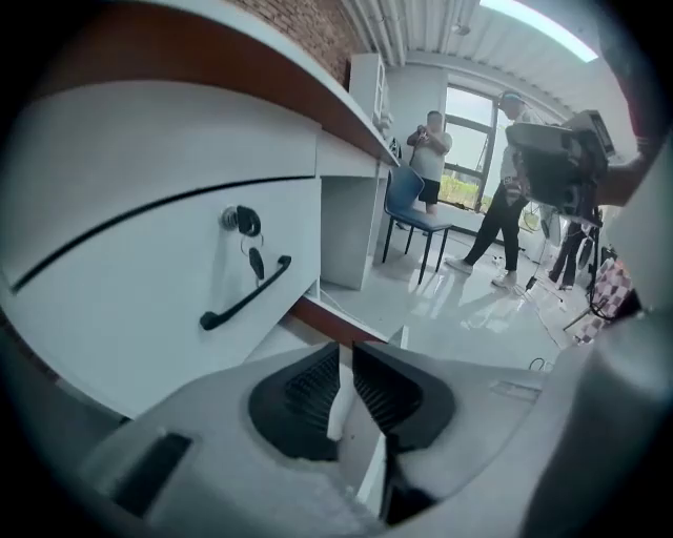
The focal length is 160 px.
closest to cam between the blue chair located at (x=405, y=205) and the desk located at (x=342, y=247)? Should be the desk.
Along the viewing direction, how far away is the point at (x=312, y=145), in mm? Depth: 175 mm.
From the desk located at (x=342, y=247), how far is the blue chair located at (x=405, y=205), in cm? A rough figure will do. It's about 69 cm.
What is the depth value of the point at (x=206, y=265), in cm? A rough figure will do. About 10 cm.
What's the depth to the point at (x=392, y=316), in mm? Close to 843 mm.
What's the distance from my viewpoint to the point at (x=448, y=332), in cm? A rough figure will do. It's about 76 cm away.
